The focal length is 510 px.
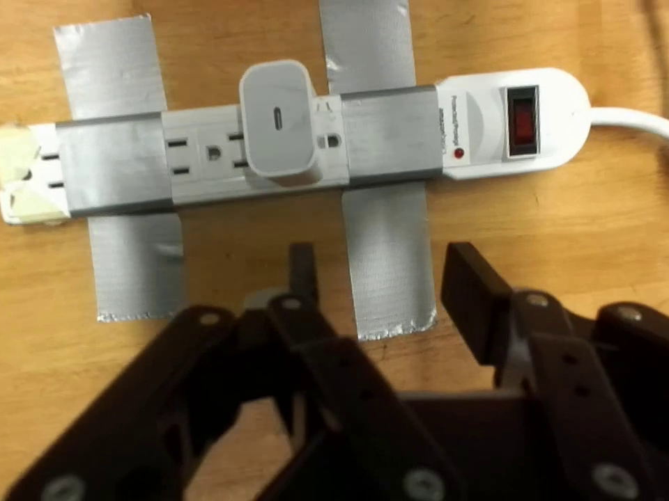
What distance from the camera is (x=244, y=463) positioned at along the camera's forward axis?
0.968 feet

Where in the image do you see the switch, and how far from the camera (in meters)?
(523,122), 0.260 meters

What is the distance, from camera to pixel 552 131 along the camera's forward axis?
0.867ft

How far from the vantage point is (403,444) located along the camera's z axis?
2.87 inches

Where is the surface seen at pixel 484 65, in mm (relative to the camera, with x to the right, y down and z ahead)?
(82, -102, 287)

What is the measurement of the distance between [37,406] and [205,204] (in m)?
0.145

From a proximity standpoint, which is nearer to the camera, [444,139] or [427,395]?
[427,395]

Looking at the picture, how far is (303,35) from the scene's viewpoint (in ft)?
0.879

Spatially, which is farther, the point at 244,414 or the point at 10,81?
the point at 244,414

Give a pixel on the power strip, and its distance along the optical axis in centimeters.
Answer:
(207, 170), 24.1 centimeters

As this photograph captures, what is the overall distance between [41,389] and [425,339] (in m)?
0.215

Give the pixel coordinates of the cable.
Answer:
[631,119]

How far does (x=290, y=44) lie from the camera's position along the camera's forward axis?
26.7cm

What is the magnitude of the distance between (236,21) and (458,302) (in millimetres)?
187

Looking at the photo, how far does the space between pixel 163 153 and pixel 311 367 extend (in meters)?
0.177

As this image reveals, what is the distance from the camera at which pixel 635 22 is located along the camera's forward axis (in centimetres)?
29.9

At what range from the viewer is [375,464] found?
70 millimetres

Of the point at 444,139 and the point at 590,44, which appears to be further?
the point at 590,44

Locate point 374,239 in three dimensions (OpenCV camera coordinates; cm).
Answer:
(2.2, -0.6, 28.8)

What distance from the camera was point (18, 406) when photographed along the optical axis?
26.6 centimetres
